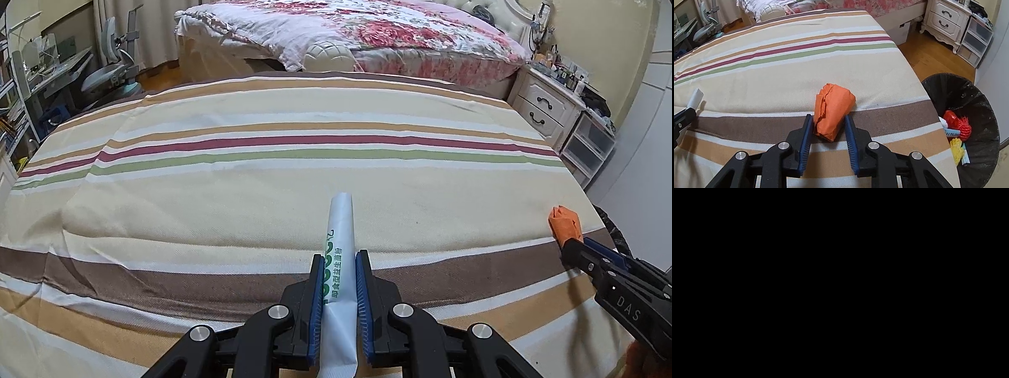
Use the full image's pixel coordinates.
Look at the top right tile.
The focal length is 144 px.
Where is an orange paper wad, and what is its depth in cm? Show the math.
Position in the image: (833, 111)
Edge pixels: (815, 134), (843, 87)
Span in the image = √((843 − 815)² + (134 − 87)²) = 55 px
Real span ≈ 4.9 cm
Distance from the camera = focal length × real span ÷ span in the image = 144 × 4.9 ÷ 55 = 12.8 cm
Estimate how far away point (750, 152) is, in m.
0.113
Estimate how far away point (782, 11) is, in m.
0.416
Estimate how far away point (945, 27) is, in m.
1.099
